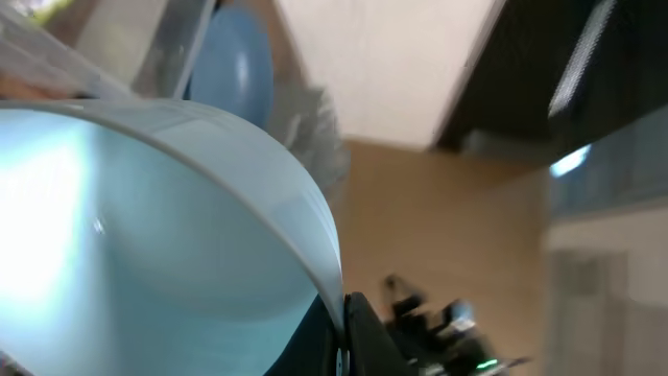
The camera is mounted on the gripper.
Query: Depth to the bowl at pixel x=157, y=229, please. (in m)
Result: Roughly 0.128 meters.
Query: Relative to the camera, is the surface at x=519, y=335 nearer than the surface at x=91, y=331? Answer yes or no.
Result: No.
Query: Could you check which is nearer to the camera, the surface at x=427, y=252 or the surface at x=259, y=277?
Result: The surface at x=259, y=277.
